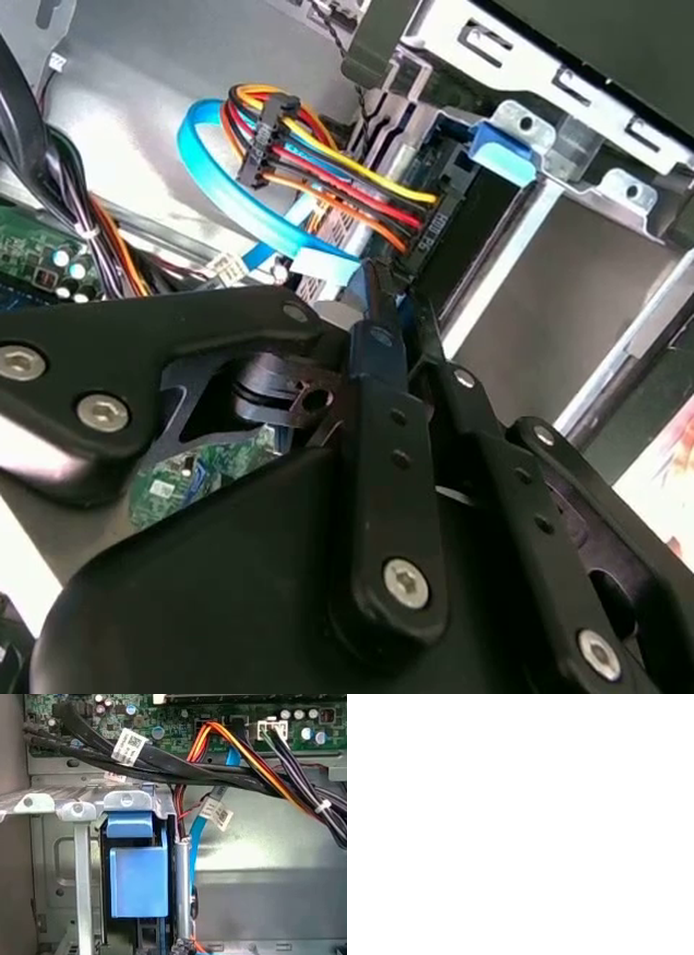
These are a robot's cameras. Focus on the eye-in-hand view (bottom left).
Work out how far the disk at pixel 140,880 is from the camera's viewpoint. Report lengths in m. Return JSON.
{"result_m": 0.160}

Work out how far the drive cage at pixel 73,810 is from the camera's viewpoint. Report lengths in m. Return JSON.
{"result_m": 0.154}

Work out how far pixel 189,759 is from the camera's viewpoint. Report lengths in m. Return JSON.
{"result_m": 0.251}

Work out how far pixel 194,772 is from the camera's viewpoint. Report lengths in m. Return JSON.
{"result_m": 0.228}

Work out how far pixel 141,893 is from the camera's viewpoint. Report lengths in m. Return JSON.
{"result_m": 0.161}

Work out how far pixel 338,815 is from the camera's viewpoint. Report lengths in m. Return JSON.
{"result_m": 0.249}

